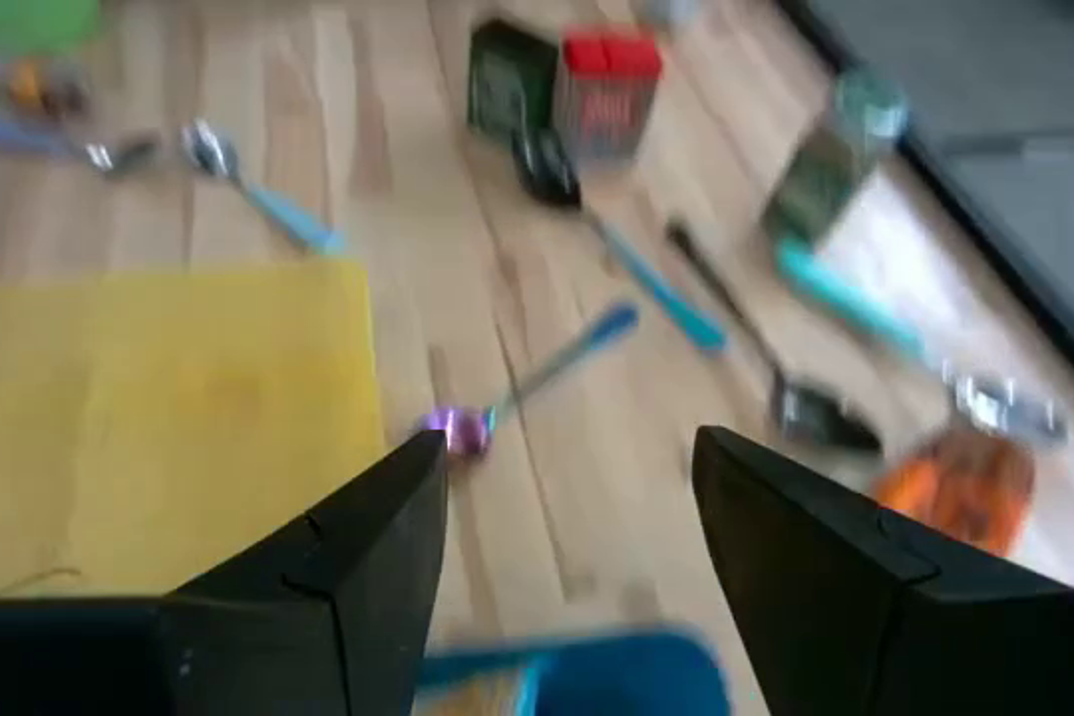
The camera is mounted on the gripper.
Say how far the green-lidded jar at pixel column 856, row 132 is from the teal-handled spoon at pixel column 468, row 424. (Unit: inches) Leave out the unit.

10.9

